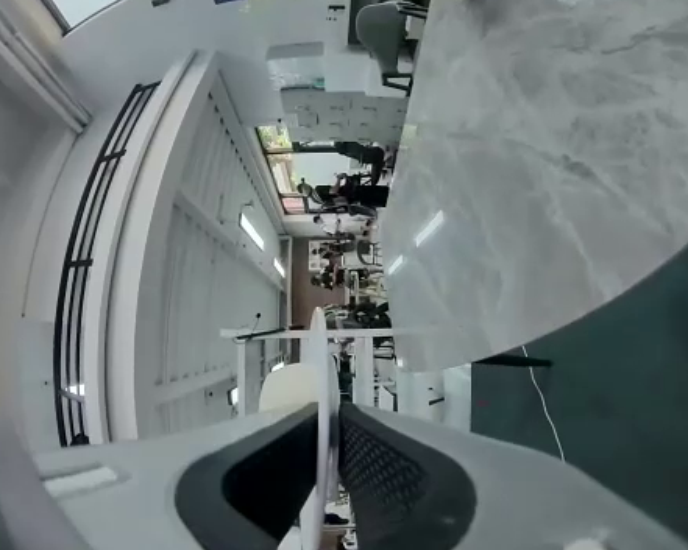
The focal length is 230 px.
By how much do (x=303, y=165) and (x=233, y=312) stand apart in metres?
3.220

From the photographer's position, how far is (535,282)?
234 mm

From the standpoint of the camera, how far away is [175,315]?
2154 mm

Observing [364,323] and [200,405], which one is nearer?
[364,323]

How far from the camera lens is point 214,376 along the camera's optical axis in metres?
2.690

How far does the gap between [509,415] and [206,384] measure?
292.0 cm

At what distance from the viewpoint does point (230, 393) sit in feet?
8.743

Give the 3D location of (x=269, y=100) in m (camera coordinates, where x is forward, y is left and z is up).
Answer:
(2.953, 1.058, 2.567)

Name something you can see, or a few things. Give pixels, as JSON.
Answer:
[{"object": "table", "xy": [587, 128]}, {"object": "plate", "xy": [328, 393]}]

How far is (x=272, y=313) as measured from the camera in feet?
15.190

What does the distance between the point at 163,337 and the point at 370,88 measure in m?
3.548

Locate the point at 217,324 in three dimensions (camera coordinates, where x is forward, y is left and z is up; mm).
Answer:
(3093, 1819, -705)

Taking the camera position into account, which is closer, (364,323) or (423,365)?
(423,365)

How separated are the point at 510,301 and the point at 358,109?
3373 mm

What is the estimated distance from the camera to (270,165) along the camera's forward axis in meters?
4.532

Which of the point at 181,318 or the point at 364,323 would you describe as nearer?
the point at 364,323

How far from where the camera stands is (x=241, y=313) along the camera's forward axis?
13.064ft

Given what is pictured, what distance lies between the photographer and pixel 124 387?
118.5cm
